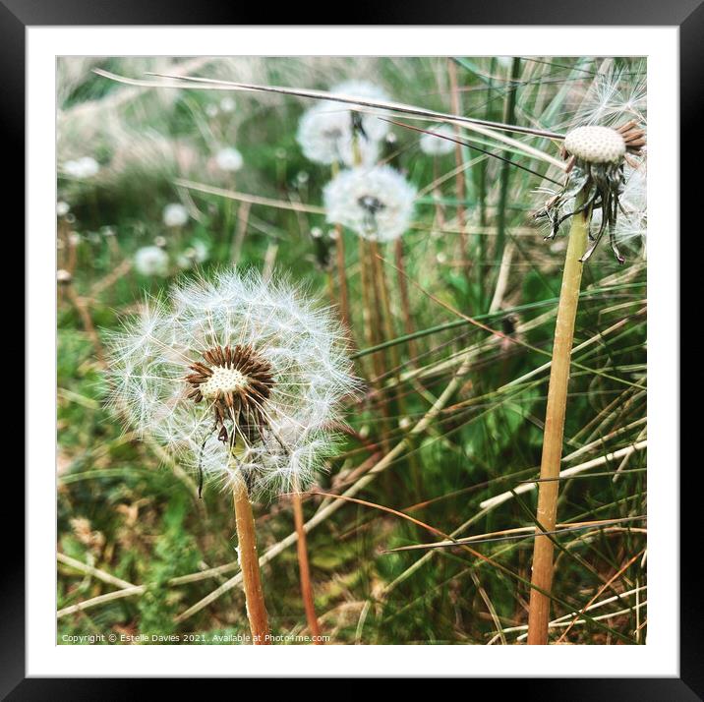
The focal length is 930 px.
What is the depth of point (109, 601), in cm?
19.0
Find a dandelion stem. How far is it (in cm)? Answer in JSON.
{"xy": [556, 430], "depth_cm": 15.3}
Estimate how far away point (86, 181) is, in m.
0.200
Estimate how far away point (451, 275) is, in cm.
20.1
